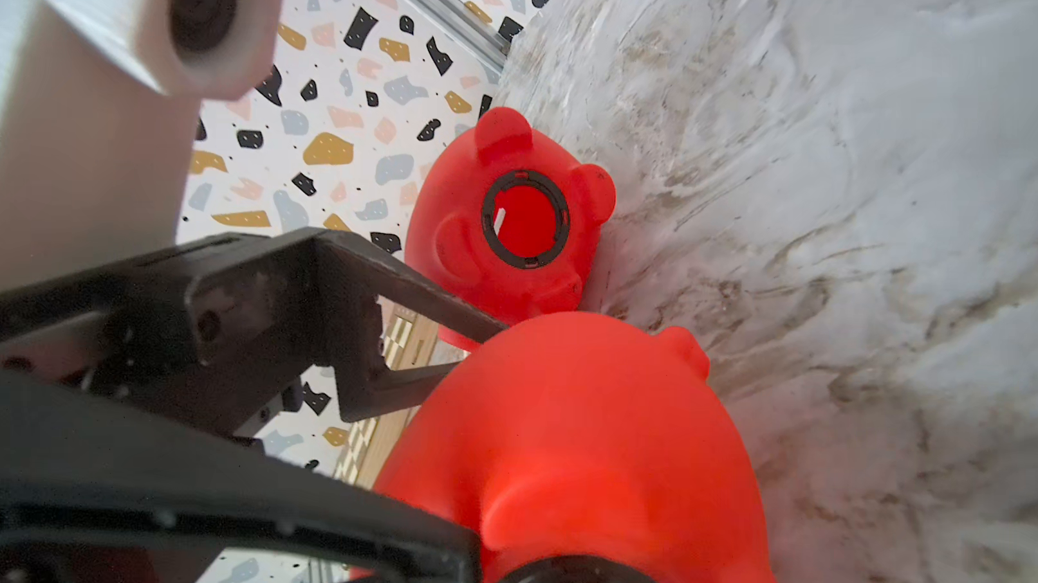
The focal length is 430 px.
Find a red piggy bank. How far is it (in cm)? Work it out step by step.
Pixel: (511, 208)
Edge pixels: (430, 170), (591, 263)
Size in the image = √((591 − 430)² + (263 − 170)²) = 186 px
Real size ≈ 9.0 cm
Depth = focal length × real size / size in the image = 430 × 9.0 / 186 = 20.8 cm
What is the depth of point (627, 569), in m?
0.084
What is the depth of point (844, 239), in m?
0.145
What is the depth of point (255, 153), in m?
0.549
